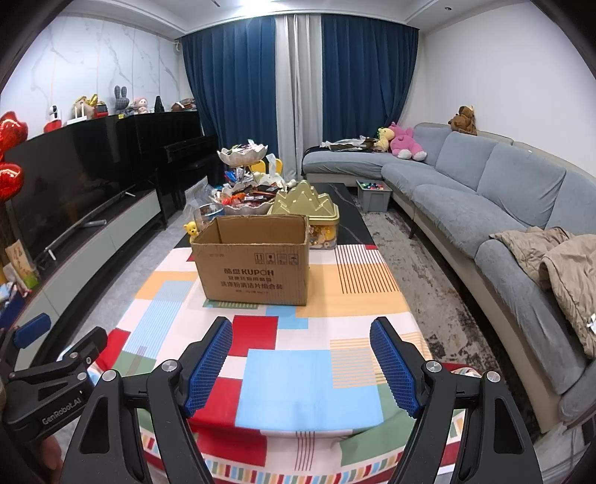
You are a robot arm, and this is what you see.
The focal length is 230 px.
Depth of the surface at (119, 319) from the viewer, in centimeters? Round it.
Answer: 91 centimeters
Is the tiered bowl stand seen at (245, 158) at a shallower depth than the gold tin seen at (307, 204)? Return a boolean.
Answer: false
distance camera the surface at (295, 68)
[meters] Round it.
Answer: 2.01 meters
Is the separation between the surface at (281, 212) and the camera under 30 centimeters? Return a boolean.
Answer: false
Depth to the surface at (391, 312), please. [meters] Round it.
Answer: 0.45 meters
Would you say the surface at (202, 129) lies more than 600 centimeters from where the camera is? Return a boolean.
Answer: false
